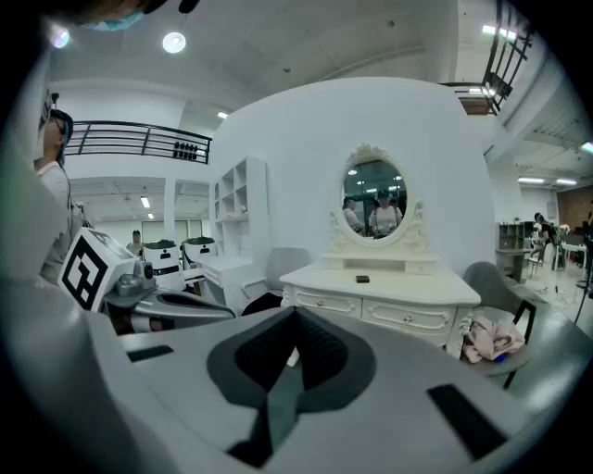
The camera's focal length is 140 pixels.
The camera is separated from pixel x=284, y=138 by 1.31 m.
The real-world distance between pixel x=328, y=179 and pixel x=223, y=280 is approximately 1.24 m.
From the lens, pixel x=223, y=280 is about 1.12 m away.
The distance between the camera and pixel x=328, y=179 comes out to 1.06 m.
Depth-wise, pixel x=240, y=261 exceeds pixel x=379, y=232 by 0.56 m.
From where the picture was taken, pixel x=172, y=229 is about 2.21 m away.
The distance from the camera to pixel x=285, y=206 is 1.37 m.
